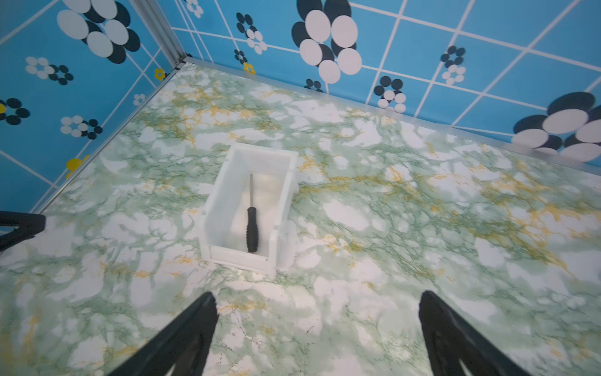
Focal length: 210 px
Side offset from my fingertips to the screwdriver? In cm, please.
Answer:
left 9.9 centimetres
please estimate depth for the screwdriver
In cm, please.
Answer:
about 36.1 centimetres
